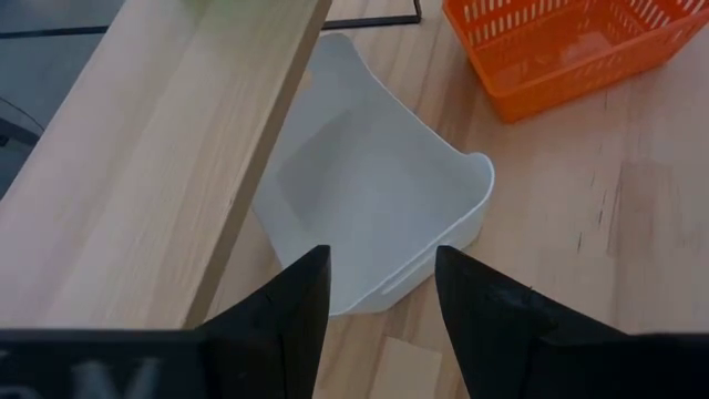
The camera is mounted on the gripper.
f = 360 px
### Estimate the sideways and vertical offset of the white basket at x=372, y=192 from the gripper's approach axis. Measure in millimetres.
The in-plane displacement from the gripper axis to the white basket at x=372, y=192 amounts to 3 mm to the right and 43 mm down.

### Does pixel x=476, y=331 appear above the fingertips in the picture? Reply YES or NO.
NO.

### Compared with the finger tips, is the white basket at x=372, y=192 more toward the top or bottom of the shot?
The white basket at x=372, y=192 is closer to the top edge than the finger tips.

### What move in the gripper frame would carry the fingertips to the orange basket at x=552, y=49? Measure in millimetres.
Shift 157 mm to the right, 76 mm up and 237 mm forward.

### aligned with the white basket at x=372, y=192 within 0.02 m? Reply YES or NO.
NO

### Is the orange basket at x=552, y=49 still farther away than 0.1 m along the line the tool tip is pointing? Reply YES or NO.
YES

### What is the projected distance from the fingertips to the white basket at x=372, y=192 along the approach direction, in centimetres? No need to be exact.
Roughly 20 cm ahead of the tips.

